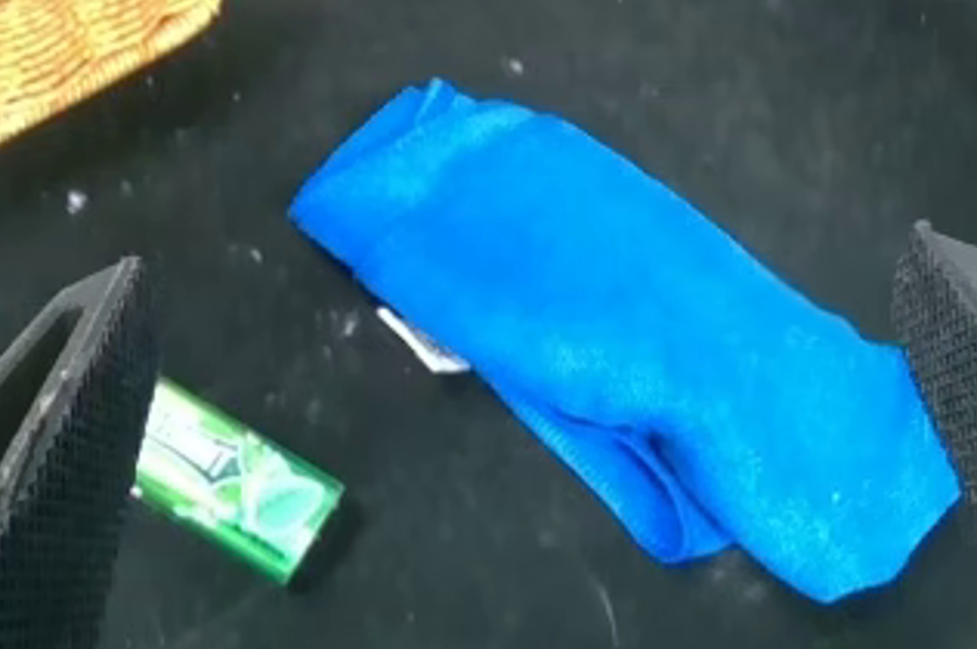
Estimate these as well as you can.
1. In three-dimensional space, how far apart are the green packet at pixel [221, 474] and the blue cloth at pixel [706, 394]?
approx. 5.2 inches
2. How broad is the blue cloth at pixel [706, 394]?
approx. 3.2 inches
3. So how long's the blue cloth at pixel [706, 394]?
approx. 7.8 inches
